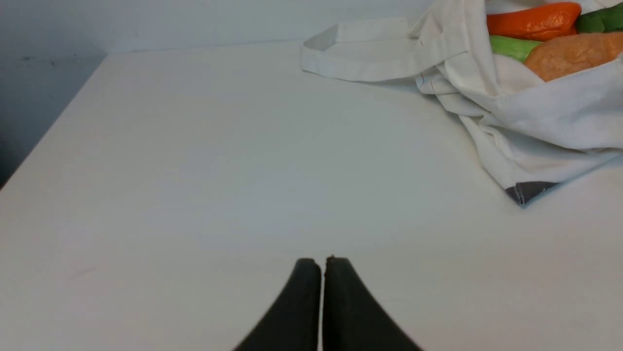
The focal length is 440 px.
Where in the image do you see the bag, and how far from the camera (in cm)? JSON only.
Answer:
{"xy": [535, 121], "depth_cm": 30.7}

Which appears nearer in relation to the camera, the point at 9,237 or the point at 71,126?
the point at 9,237

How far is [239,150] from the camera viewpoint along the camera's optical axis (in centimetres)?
38.2

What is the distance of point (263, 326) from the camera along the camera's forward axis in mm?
82

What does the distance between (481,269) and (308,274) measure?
0.663 feet

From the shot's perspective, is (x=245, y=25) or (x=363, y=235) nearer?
(x=363, y=235)

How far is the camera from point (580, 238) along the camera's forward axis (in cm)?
28.5

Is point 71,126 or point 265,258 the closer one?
point 265,258

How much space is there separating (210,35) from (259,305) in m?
0.381

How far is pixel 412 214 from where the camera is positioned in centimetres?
31.1

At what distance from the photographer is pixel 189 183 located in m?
0.354

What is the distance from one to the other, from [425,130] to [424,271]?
15.1cm

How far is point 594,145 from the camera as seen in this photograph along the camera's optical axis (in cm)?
30.9

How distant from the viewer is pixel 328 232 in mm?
304

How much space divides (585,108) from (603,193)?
62 millimetres

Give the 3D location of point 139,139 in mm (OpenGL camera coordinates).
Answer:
(-159, 38, -404)

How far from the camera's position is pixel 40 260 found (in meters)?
0.303

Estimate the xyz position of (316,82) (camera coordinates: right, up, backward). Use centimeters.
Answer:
(0.3, 10.4, -46.2)
